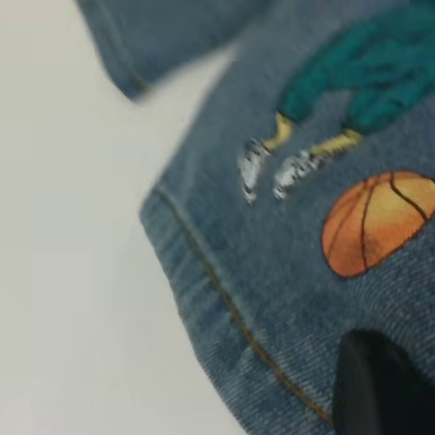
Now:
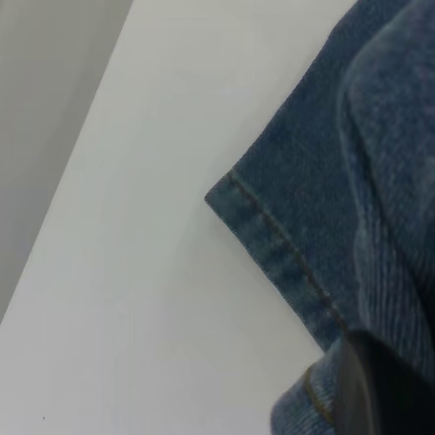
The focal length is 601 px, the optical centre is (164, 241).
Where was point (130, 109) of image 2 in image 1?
out of view
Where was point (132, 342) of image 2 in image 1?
out of view
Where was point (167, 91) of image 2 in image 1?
out of view
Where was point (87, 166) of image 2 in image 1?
out of view
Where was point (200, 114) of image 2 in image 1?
out of view
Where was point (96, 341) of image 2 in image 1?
out of view
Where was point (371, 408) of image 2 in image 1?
on the gripper
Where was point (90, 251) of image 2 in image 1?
out of view
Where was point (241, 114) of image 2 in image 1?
out of view
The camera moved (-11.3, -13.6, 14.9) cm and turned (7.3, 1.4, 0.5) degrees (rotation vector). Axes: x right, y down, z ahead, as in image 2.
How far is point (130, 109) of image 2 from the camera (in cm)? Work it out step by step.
Same point in image 1: out of view, so can't triangulate
Depth by eye ≈ 28.8 cm
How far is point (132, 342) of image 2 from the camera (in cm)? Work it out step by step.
Same point in image 1: out of view, so can't triangulate
Depth by eye ≈ 28.2 cm
